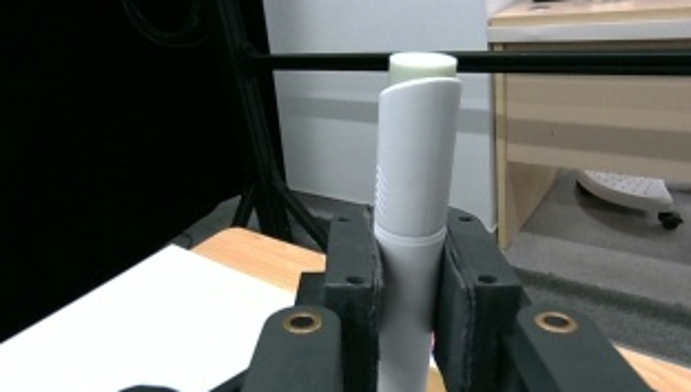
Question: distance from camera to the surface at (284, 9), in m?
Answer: That's 1.681 m.

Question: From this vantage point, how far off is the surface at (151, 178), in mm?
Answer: I'd say 1523 mm.

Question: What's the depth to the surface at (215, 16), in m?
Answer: It's roughly 1.440 m from the lens.

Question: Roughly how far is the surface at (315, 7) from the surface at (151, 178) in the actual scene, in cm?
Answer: Straight line: 76.2 cm.

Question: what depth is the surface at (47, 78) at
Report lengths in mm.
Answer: The surface at (47, 78) sits about 1246 mm away.

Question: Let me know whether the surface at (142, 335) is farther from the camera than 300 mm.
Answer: yes

